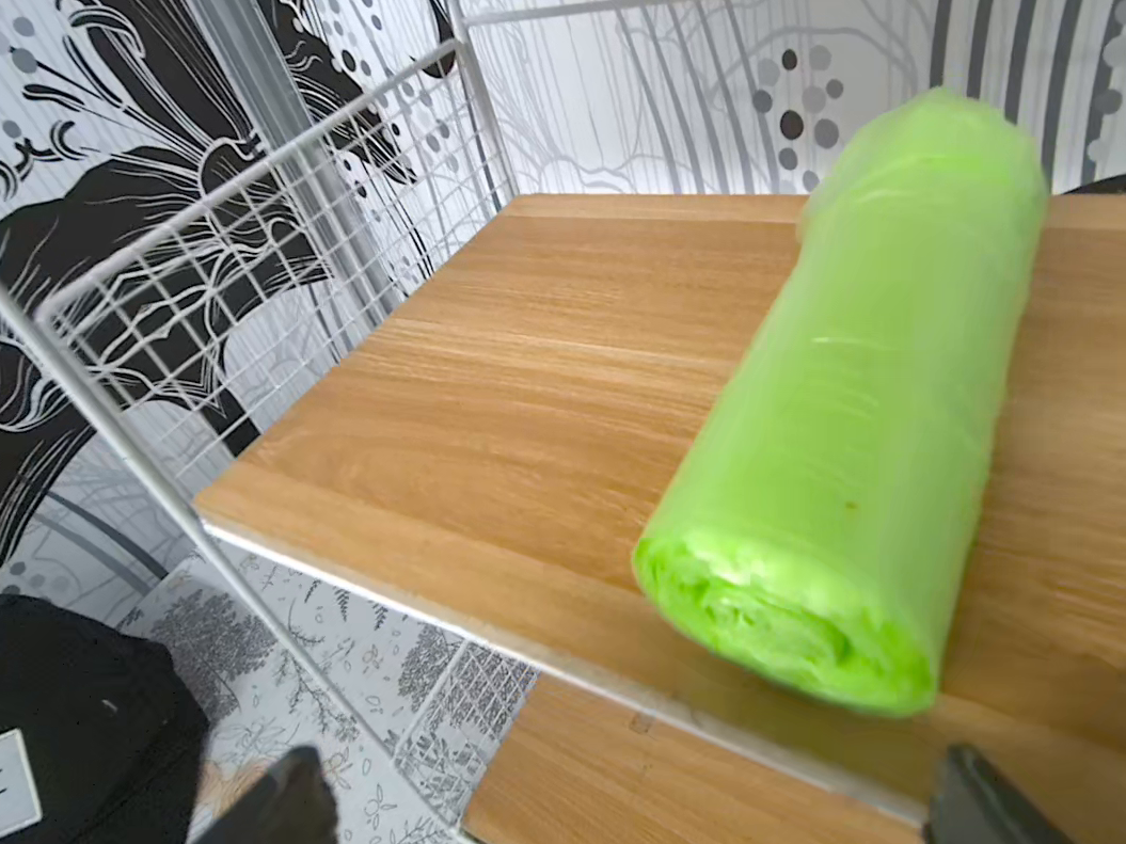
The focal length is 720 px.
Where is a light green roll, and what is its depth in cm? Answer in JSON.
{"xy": [799, 559], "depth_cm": 10.8}
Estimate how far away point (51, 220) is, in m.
0.526
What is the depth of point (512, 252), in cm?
30.0
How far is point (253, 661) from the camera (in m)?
0.494
